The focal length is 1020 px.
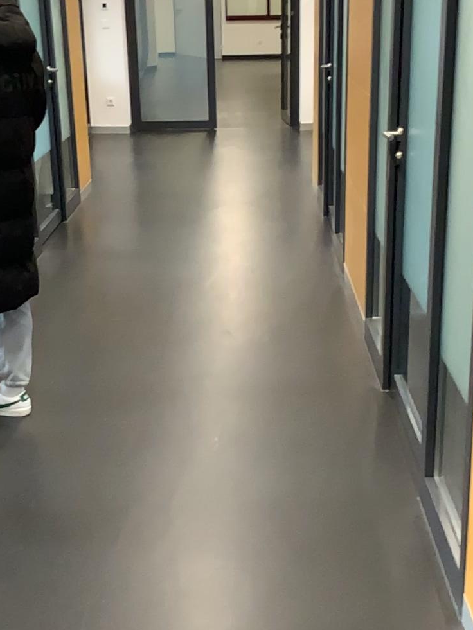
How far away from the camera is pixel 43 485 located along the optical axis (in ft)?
11.0

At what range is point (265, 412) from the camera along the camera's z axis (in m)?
3.85

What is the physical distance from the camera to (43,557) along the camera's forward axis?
290 cm

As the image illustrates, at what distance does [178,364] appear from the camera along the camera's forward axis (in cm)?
436

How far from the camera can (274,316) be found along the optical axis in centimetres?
495

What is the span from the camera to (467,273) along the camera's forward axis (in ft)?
7.82

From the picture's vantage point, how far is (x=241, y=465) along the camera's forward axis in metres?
3.43
